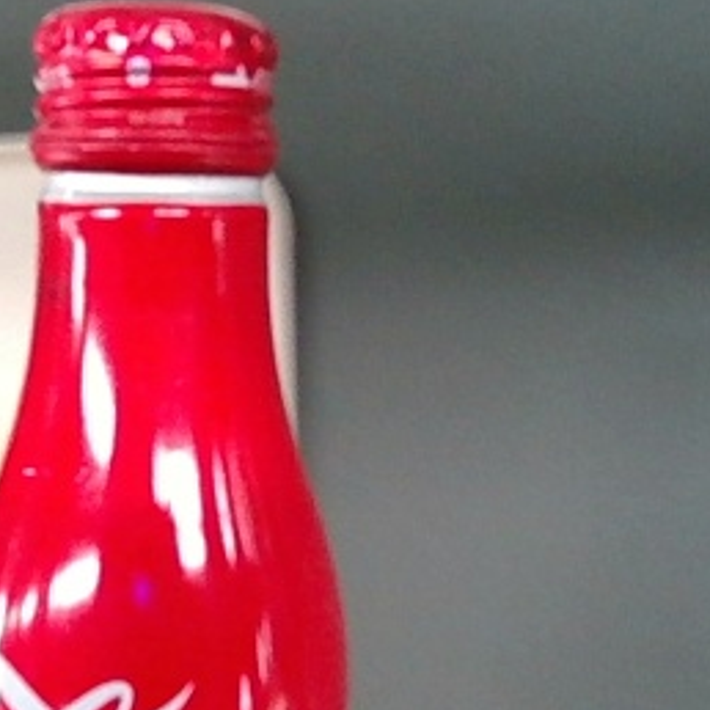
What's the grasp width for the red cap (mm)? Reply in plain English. To fit around the red cap, the fingers should spread 16 millimetres.
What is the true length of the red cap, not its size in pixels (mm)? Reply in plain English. At full length, the red cap measures close to 24 millimetres.
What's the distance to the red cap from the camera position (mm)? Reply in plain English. In camera coordinates, the red cap has a depth of 104 millimetres.
